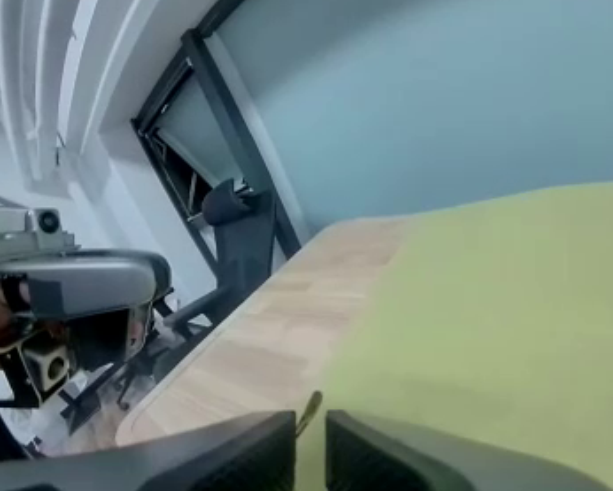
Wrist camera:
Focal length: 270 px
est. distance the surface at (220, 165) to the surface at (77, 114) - 108.8 cm
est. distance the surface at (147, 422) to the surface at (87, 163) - 238.1 cm
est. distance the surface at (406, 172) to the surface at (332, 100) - 40.7 cm
